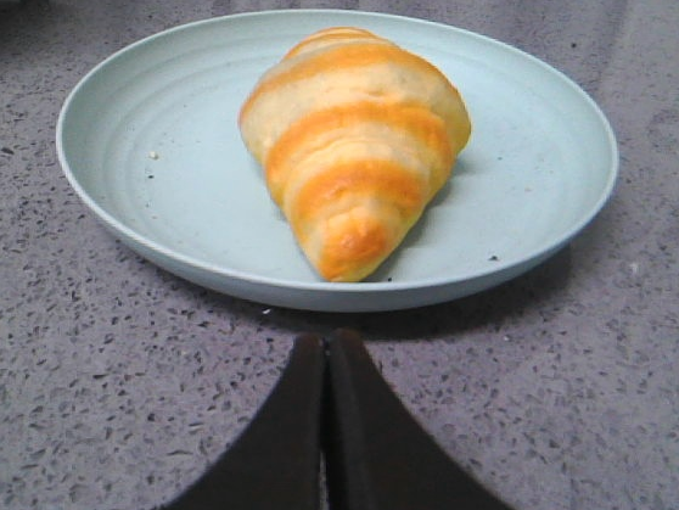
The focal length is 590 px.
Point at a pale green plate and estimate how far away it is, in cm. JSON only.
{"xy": [149, 145], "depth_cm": 23.9}
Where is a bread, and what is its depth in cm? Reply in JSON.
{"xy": [355, 157], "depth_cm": 18.4}
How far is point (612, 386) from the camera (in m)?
0.162
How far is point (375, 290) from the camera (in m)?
0.151
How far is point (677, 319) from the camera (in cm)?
18.2
